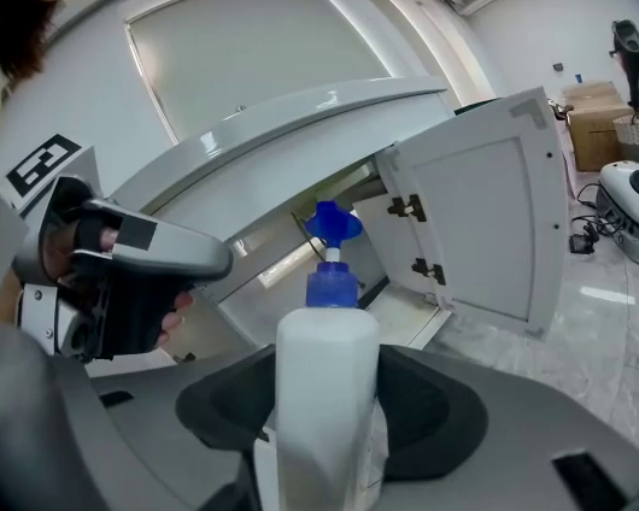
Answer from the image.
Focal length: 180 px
[request] At which pixel can you see the blue-pump bottle, and how far away, in cm?
[reply] (327, 332), 7.5 centimeters
